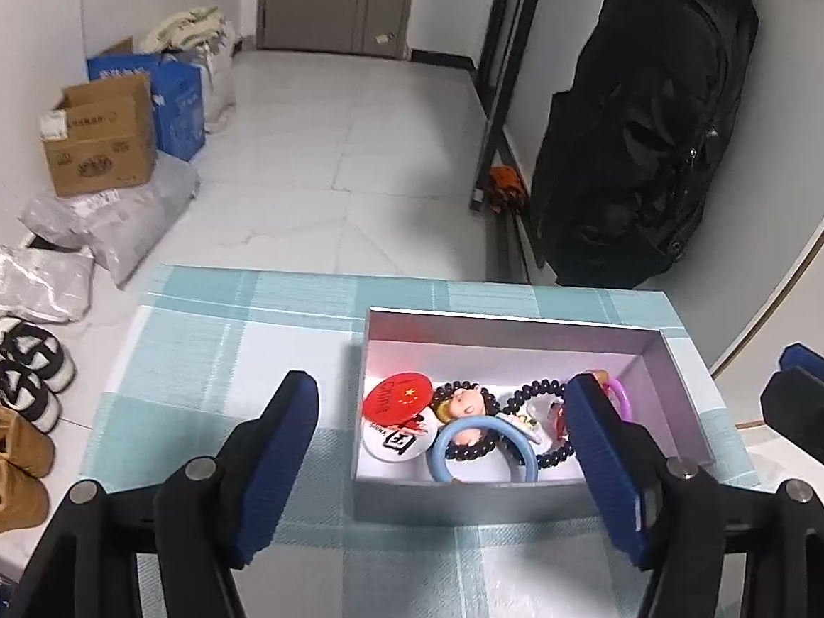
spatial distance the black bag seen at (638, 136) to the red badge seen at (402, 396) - 14.7 inches
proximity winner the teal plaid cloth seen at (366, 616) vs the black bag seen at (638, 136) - The teal plaid cloth
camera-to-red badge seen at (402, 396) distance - 9.6 inches
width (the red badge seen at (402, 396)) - 1.7 inches
